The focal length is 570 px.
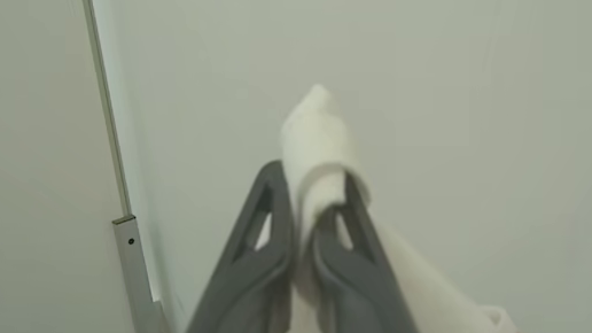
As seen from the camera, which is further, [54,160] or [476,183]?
[54,160]

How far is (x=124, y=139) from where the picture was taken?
3.267 ft

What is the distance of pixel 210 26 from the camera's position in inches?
31.98

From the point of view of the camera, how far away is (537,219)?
0.482 meters

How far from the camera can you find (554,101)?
1.460 feet

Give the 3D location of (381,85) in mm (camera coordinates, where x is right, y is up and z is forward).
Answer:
(91, 86, 589)

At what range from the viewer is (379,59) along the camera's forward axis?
583 millimetres

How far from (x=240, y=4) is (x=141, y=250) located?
52.0 cm

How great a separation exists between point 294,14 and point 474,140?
0.278 meters

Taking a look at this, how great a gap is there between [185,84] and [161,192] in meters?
0.231

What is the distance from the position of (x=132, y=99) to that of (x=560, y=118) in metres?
0.741

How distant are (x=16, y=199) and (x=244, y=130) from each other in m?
0.401

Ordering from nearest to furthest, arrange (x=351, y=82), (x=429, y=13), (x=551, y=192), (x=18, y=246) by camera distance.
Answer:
(x=551, y=192) → (x=429, y=13) → (x=351, y=82) → (x=18, y=246)

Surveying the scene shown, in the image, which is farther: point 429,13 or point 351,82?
point 351,82

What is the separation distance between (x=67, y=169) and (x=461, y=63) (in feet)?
2.313

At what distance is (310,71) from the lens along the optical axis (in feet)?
2.184

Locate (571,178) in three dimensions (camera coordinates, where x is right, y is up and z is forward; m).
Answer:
(0.224, -0.010, 0.449)

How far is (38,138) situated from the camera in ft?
3.024

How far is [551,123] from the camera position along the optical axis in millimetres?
451

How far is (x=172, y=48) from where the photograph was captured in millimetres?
911

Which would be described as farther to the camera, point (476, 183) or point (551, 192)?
point (476, 183)

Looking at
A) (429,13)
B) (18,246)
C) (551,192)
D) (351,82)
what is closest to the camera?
(551,192)

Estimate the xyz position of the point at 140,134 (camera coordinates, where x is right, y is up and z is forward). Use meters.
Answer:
(-0.276, 0.057, 1.011)
